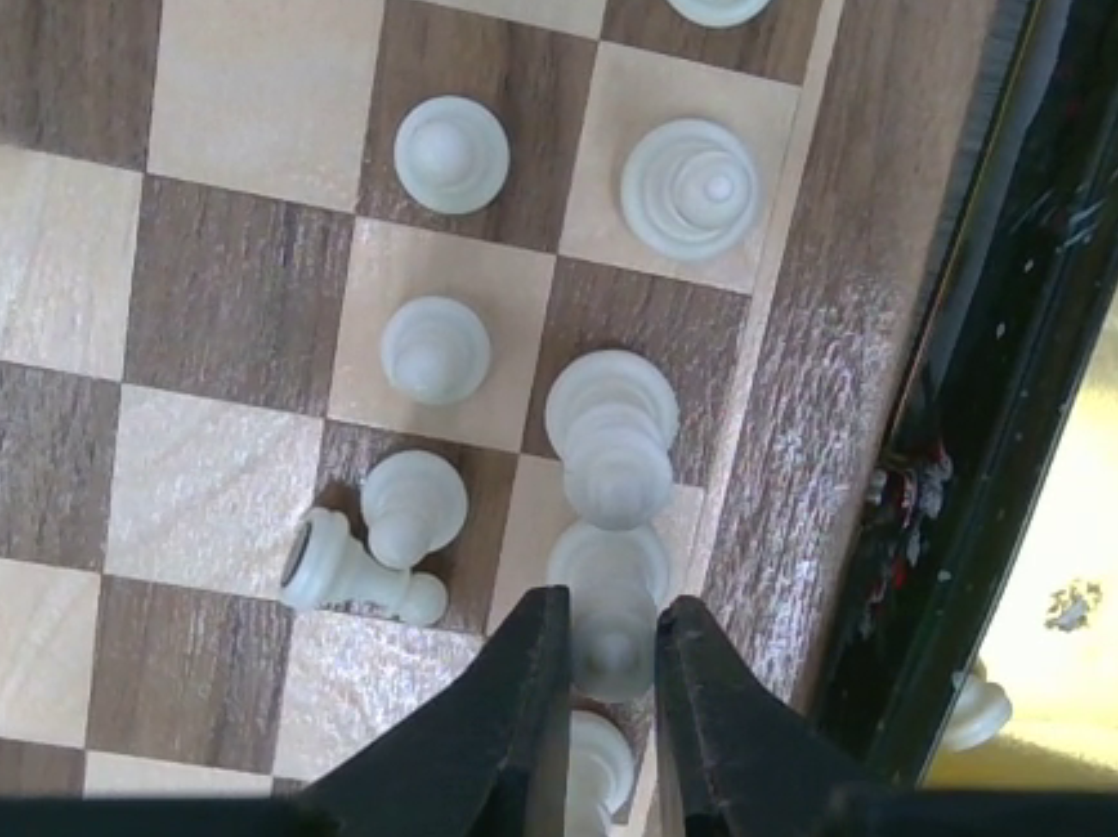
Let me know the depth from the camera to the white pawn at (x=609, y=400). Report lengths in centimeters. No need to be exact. roughly 16 centimeters
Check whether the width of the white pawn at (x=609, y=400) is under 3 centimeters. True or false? true
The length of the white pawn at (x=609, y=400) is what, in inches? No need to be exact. roughly 1 inch
